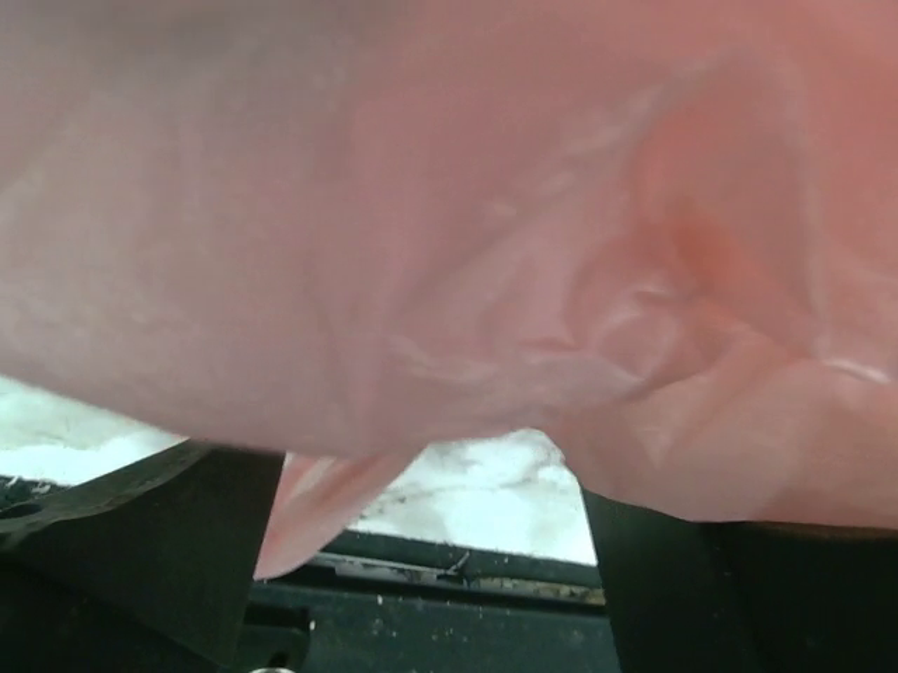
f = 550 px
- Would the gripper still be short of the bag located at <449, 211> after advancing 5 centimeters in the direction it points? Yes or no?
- no
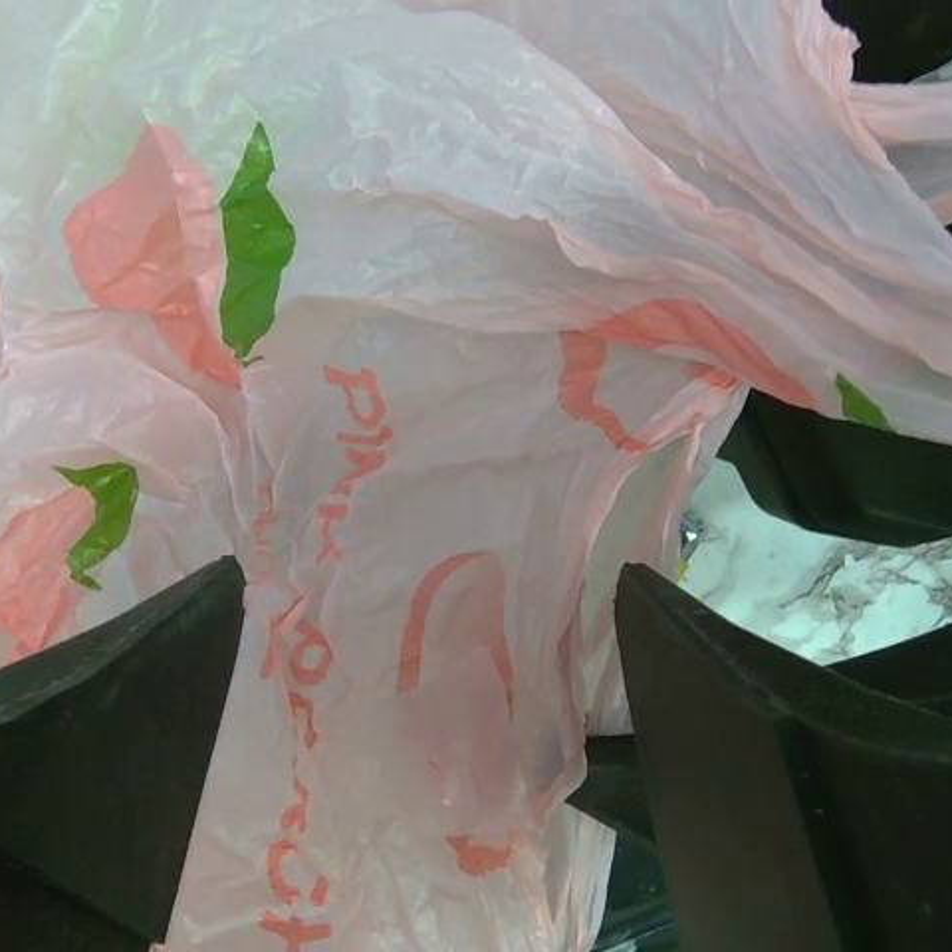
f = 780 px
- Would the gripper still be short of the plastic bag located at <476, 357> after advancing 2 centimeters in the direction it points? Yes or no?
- yes
